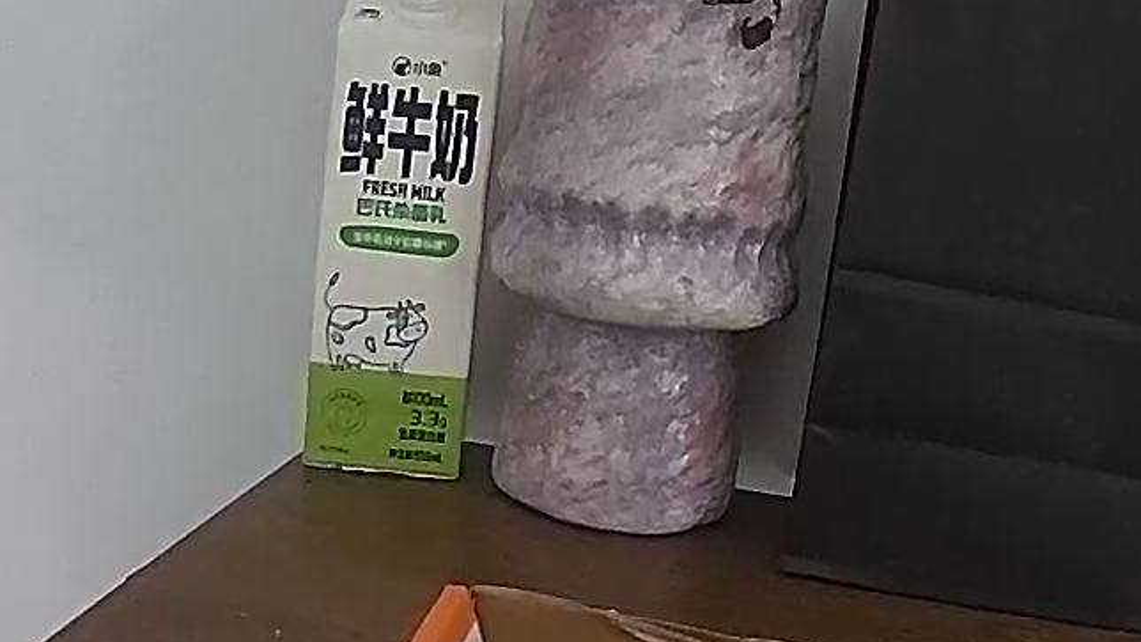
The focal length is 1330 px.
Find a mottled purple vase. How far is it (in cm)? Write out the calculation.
Pixel: (651, 169)
Opposite edges: (490, 226), (793, 257)
Size in pixels = √((793 − 490)² + (257 − 226)²) = 305 px
Real size ≈ 12.7 cm
Depth = focal length × real size / size in pixels = 1330 × 12.7 / 305 = 55.4 cm
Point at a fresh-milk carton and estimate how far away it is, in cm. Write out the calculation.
Pixel: (424, 25)
Opposite edges: (323, 205), (482, 219)
Size in pixels = √((482 − 323)² + (219 − 205)²) = 160 px
Real size ≈ 7.0 cm
Depth = focal length × real size / size in pixels = 1330 × 7.0 / 160 = 58.2 cm
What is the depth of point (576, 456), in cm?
56.4
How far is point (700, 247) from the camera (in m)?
0.528
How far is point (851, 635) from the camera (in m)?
0.502
